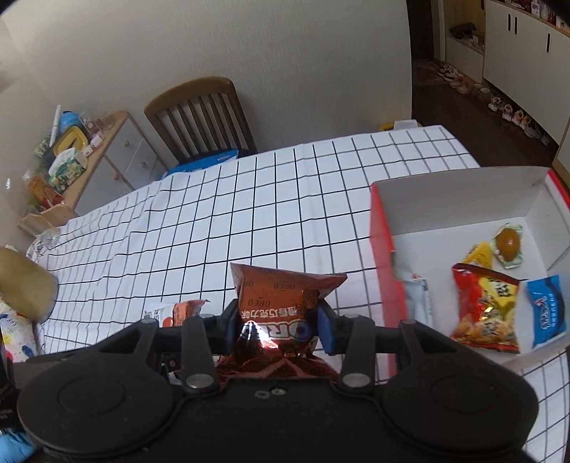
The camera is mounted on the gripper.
The photo places the copper-orange Oreo packet at pixel (281, 292) at a depth of 0.127m.
Relative to the camera, the spot at pixel (337, 139) is deeper than the brown egg packet at pixel (508, 242) by 0.223m.
The cluttered sideboard at pixel (71, 157) sits 0.685m from the camera.
A straight line from the copper-orange Oreo packet at pixel (281, 292) to the spot at pixel (337, 139) would be 0.429m long.
Comparing how far the spot at pixel (87, 286) and the wooden chair at pixel (200, 114) are from the camera, the nearer is the spot at pixel (87, 286).
